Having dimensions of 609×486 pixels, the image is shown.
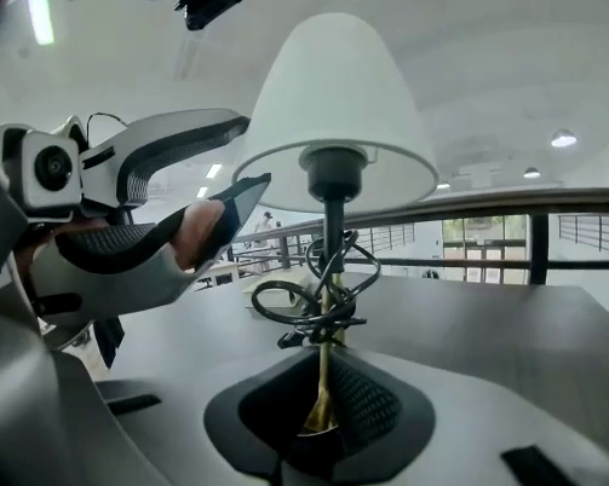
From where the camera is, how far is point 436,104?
105.09 inches

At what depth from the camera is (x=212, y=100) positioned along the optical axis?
7.520ft

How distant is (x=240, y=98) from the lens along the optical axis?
2541mm

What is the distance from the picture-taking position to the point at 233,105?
8.225ft

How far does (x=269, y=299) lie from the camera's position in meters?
0.506

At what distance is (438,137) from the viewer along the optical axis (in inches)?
145.36

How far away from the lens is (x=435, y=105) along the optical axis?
2.714 m

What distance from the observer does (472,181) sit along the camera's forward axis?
4082 millimetres
